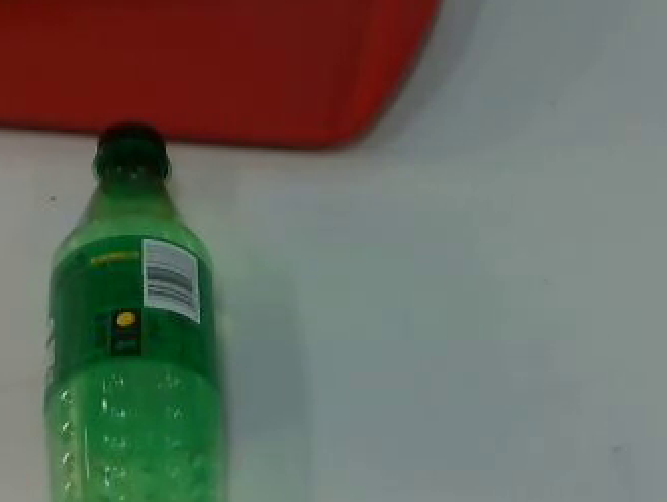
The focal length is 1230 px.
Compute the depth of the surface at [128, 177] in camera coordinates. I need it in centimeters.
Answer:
51.5 centimeters
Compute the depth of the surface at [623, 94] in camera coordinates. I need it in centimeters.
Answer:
59.5 centimeters
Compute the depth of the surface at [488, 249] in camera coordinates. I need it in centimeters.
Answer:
53.1 centimeters
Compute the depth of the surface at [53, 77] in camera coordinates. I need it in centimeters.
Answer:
62.2 centimeters
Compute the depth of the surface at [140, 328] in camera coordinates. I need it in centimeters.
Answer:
43.6 centimeters
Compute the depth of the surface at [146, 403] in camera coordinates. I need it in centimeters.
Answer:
41.7 centimeters
